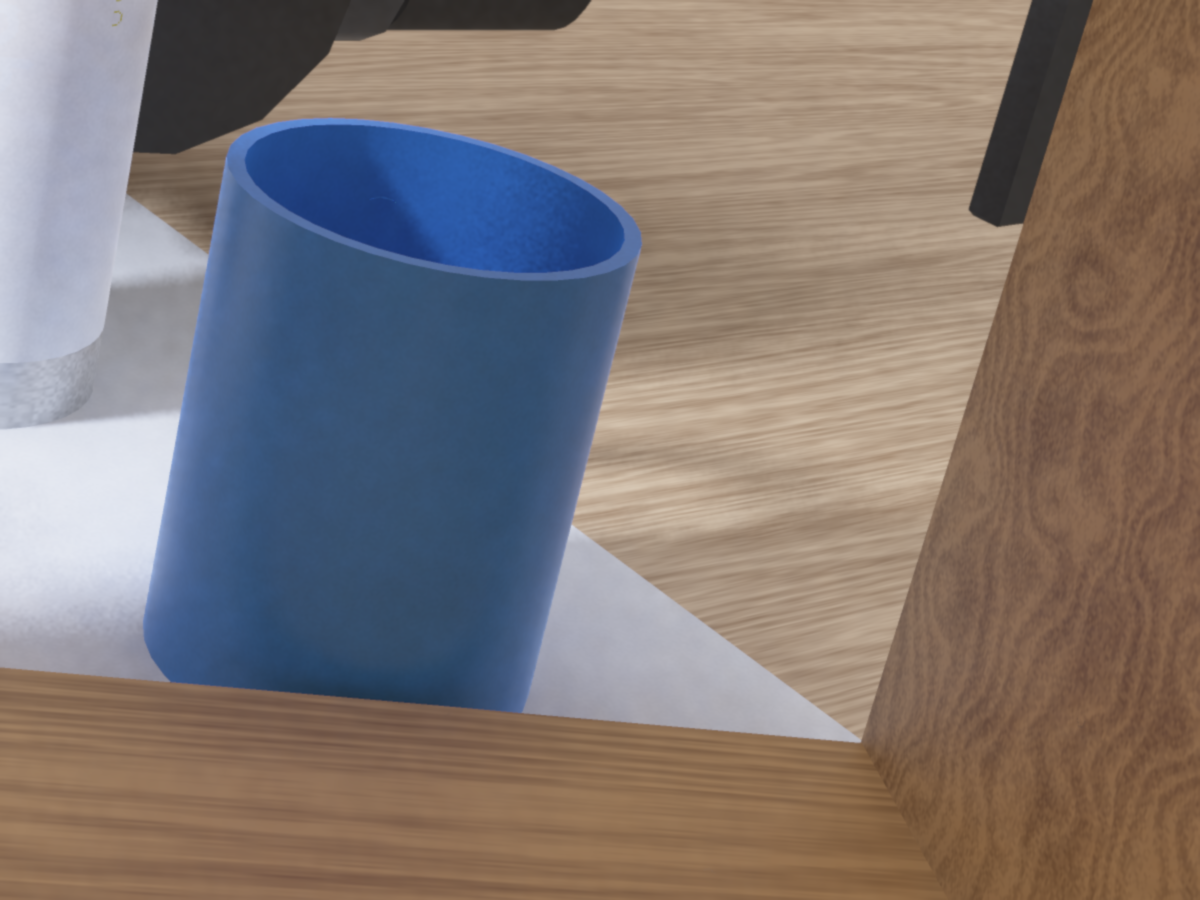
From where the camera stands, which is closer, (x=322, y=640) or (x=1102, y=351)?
(x=1102, y=351)

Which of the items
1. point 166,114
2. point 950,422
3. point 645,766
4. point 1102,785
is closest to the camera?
point 1102,785

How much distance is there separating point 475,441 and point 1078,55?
0.114 meters

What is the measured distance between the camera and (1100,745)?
1.233ft

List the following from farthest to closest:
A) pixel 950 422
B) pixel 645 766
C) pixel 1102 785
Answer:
1. pixel 950 422
2. pixel 645 766
3. pixel 1102 785

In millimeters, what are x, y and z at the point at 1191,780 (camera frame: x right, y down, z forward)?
(80, 45, 350)

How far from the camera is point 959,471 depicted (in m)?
0.433

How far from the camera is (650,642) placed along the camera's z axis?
1.665ft

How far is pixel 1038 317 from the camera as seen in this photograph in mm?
411

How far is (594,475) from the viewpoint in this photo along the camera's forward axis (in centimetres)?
57.4

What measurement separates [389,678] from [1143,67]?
0.160m

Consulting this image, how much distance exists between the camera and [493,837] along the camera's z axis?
0.404m

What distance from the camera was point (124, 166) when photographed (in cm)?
52.5

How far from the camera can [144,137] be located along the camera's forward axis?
595mm

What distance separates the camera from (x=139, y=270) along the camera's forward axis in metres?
0.620

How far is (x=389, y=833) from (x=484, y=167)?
5.22 inches

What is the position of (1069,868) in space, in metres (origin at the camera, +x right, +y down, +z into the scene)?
(0.069, 0.061, 0.381)

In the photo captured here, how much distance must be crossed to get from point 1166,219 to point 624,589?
0.180 meters

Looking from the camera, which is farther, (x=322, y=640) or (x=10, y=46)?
(x=10, y=46)

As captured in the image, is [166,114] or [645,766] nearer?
[645,766]

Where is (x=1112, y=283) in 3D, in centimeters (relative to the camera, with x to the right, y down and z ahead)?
(7.7, -2.5, 38.9)

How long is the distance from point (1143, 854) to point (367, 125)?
195 millimetres

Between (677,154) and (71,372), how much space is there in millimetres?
313
